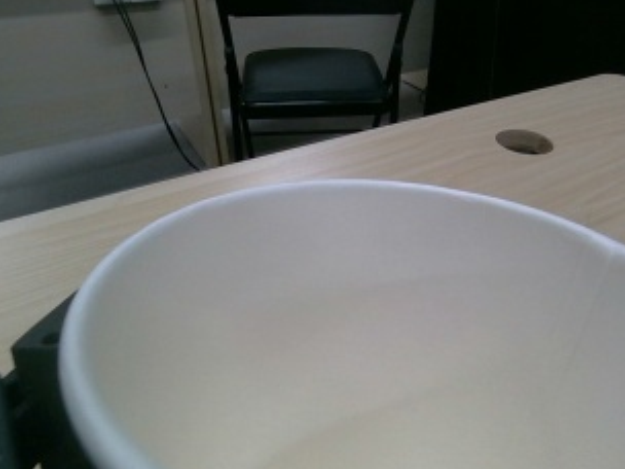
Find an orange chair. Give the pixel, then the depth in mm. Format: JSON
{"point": null, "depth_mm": null}

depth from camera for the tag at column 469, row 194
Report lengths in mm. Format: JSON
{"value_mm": null}

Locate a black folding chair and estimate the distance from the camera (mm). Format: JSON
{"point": [307, 75], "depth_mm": 1192}

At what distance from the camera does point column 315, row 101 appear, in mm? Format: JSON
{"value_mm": 1103}

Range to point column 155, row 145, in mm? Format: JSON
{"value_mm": 1633}

